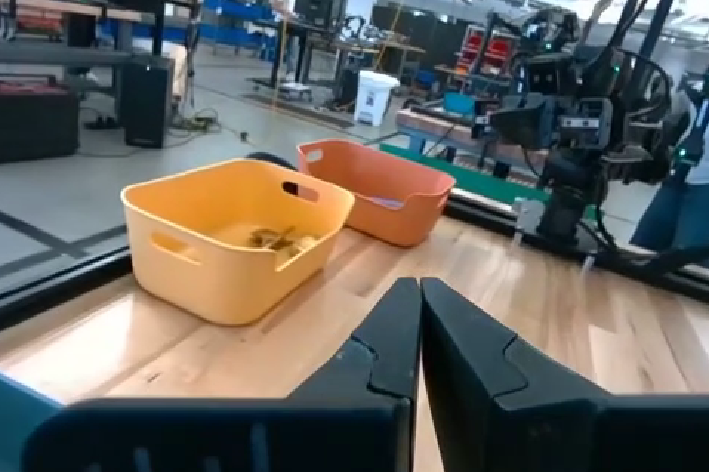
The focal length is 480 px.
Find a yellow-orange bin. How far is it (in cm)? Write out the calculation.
Location: (199, 210)
Opposite edges: (131, 259), (342, 225)
Apparent span = √((342 − 131)² + (259 − 225)²) = 214 px
Actual span ≈ 19.9 cm
Distance = focal length × actual span ÷ apparent span = 480 × 19.9 ÷ 214 = 44.6 cm
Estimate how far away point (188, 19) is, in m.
4.673
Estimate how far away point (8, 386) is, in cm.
23.6
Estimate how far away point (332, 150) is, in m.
0.728
